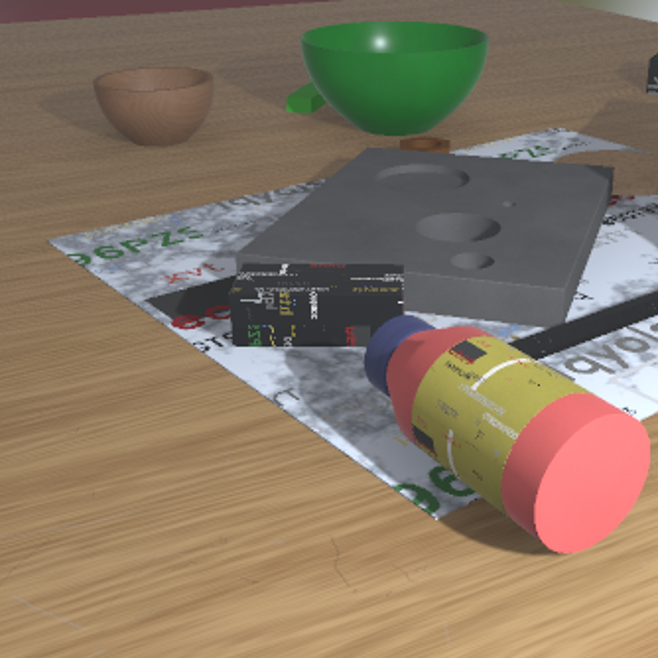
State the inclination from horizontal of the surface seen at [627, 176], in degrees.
0
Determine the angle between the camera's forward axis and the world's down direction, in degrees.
65
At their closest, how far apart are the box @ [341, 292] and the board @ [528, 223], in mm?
4
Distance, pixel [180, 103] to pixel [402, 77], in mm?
149
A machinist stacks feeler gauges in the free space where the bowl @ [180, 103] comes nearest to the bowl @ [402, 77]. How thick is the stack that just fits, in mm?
64
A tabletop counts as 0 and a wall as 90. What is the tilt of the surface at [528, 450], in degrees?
53
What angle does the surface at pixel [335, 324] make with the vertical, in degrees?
0
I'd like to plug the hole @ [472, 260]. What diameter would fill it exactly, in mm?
20
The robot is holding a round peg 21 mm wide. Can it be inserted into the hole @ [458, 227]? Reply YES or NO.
YES
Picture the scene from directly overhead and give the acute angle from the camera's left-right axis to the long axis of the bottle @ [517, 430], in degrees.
60
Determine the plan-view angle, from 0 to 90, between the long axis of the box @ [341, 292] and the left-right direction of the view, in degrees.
5
